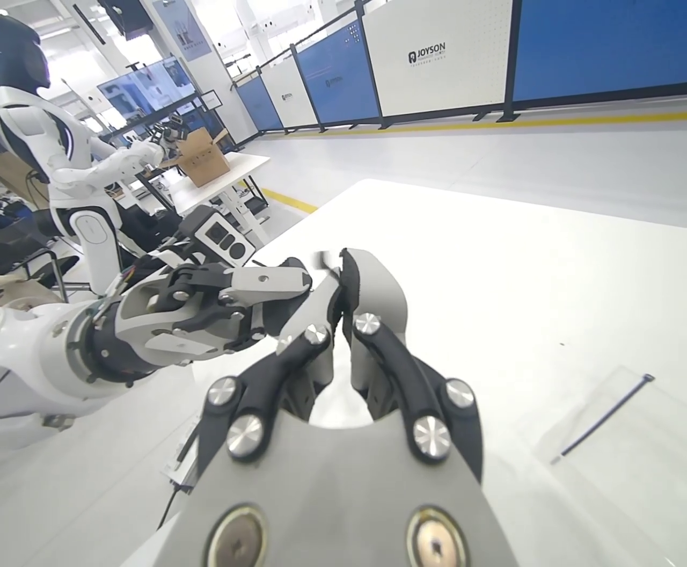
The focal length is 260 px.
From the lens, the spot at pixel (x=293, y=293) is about 0.16 meters away.
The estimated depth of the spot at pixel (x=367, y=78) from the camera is 2.63 meters.
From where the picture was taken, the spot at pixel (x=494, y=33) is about 1.72 meters away.
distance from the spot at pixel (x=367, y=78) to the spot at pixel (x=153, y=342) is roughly 3.31 meters
